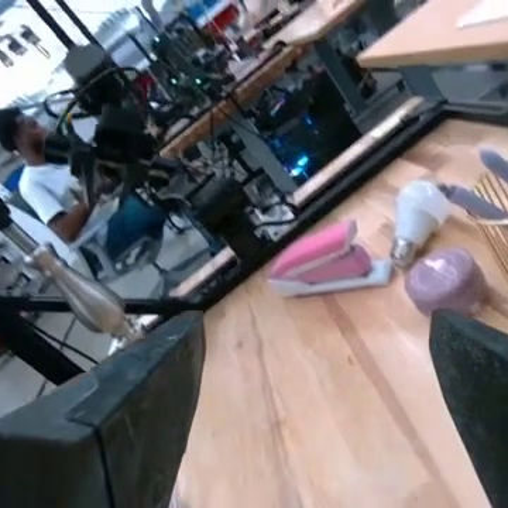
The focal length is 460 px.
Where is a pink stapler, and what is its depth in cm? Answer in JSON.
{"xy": [322, 264], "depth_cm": 50.6}
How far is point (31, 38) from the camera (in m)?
4.438
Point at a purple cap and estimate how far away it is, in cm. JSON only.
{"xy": [445, 277], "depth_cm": 37.6}
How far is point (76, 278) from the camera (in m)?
0.591
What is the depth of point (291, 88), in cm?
274.7
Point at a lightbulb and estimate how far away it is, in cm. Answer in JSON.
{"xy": [419, 212], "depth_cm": 46.8}
